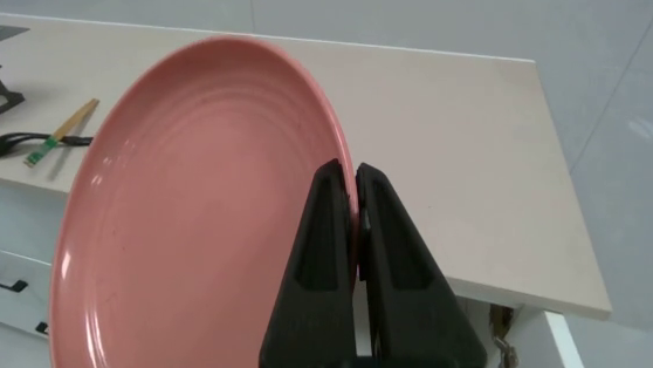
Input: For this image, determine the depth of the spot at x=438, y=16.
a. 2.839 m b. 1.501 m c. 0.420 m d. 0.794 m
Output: d
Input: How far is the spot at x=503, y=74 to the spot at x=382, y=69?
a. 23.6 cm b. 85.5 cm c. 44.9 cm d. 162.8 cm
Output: a
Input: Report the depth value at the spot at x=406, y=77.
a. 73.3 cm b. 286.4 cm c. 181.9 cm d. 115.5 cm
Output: a
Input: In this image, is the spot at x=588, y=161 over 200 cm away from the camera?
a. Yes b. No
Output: b
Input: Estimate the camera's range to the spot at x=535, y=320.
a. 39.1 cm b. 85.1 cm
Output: a
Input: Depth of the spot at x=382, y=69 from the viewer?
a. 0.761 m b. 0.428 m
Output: a
